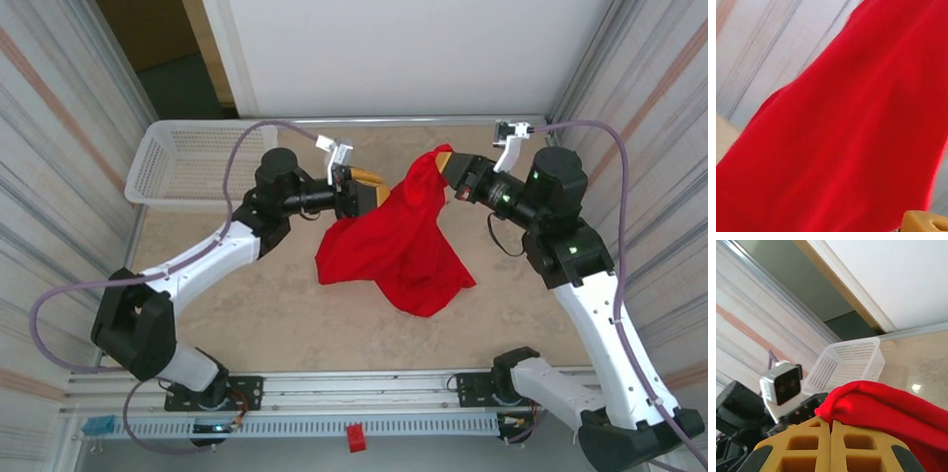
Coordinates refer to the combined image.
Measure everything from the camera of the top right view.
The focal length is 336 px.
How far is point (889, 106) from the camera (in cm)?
11.9
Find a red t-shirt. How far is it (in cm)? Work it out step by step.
Location: (875, 115)
Opposite edges: (809, 66), (931, 194)
Size in pixels = √((931 - 809)² + (194 - 66)²) = 177 px
Real size ≈ 6.4 cm
Depth = focal length × real size / size in pixels = 336 × 6.4 / 177 = 12.1 cm
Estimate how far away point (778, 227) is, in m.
0.132
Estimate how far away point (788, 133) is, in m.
0.128
